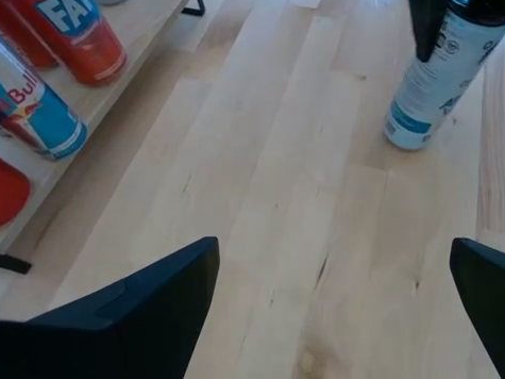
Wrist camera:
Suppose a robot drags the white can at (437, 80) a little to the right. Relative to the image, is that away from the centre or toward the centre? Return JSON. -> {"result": "away from the centre"}
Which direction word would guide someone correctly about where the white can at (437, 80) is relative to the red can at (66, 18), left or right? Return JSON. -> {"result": "right"}
